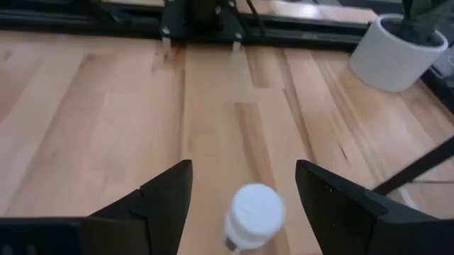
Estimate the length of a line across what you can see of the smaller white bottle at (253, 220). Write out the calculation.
Physical span ≈ 3.2 cm
Edge pixels: (229, 211), (278, 230)
Apparent span = √((278 − 229)² + (230 − 211)²) = 53 px
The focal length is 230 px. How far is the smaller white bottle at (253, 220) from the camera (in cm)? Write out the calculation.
Depth = focal length × physical span / apparent span = 230 × 3.2 / 53 = 13.9 cm
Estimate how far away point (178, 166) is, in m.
0.10
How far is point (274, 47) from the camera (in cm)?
38.4
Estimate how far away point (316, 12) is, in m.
0.48
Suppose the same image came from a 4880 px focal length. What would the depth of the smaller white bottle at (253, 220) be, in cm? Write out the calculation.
Depth = focal length × physical span / apparent span = 4880 × 3.2 / 53 = 294.6 cm
